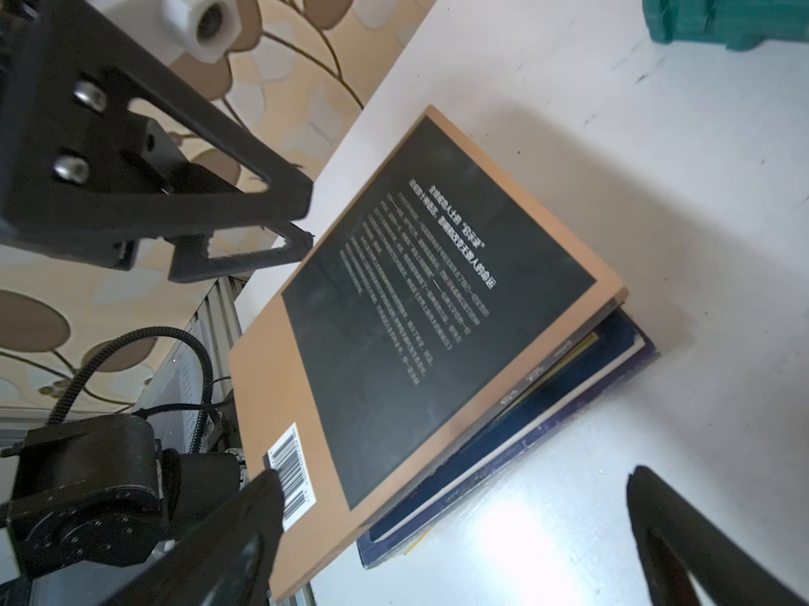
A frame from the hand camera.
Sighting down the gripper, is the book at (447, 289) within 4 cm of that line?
yes
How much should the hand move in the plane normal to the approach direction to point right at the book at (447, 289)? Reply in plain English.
Aligning the claw with the book at (447, 289) in the gripper's own frame takes 0.1 cm to the left and 2.2 cm up.
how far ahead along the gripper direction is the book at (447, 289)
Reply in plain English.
Along the gripper's pointing direction, the book at (447, 289) lies ahead of the fingertips by 7.7 cm.
